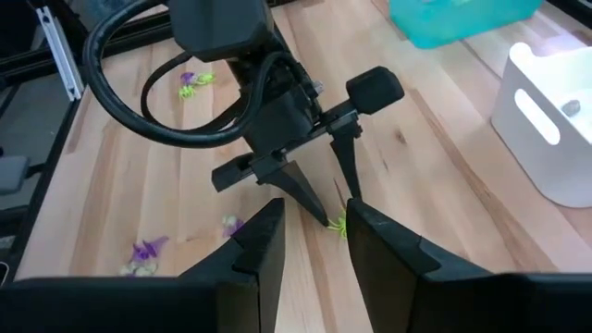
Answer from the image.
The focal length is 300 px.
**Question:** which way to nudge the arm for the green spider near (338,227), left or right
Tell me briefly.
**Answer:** Right, that's it.

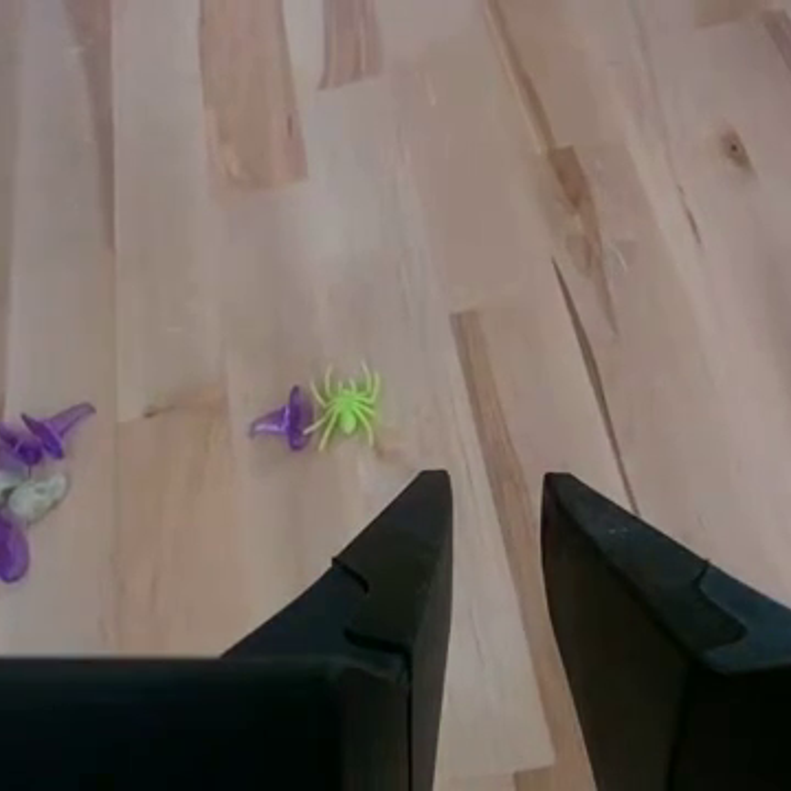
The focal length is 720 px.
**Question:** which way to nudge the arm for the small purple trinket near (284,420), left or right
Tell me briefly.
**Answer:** Left, that's it.

